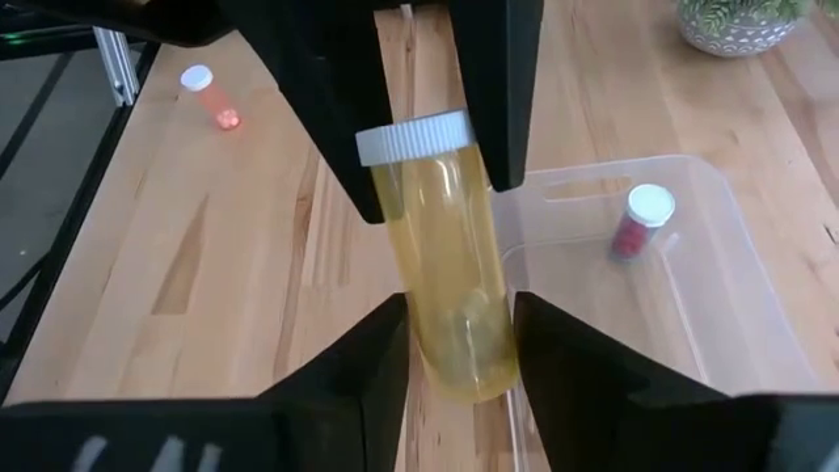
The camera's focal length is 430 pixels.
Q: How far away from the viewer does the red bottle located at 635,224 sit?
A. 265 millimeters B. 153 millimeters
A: A
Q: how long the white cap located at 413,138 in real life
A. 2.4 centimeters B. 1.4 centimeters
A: A
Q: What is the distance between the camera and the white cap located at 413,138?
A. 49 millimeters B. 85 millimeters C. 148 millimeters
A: B
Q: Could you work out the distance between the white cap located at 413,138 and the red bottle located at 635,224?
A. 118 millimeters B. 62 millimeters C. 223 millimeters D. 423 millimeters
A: C
